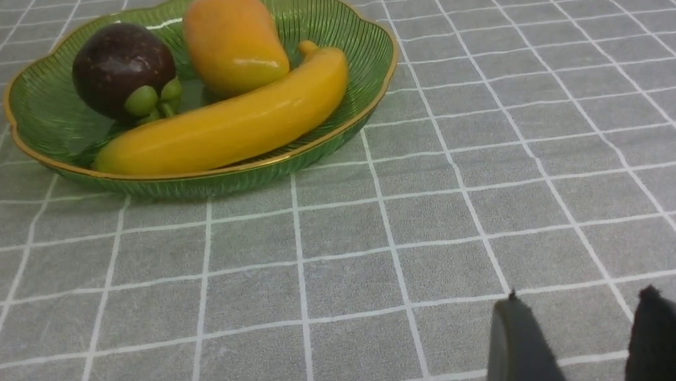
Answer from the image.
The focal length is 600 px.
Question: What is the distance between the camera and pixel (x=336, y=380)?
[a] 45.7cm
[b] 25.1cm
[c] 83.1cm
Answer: b

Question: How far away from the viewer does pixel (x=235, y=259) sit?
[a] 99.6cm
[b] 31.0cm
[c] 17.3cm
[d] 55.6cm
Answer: b

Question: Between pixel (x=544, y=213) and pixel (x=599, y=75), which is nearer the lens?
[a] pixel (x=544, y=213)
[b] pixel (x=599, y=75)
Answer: a

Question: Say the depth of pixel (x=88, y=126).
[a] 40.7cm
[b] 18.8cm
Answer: a

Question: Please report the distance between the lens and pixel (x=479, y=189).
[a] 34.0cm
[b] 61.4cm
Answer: a

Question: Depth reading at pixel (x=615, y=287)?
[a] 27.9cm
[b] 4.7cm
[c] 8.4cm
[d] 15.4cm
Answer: a

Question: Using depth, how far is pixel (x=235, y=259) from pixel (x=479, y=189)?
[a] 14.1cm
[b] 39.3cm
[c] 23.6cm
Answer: a

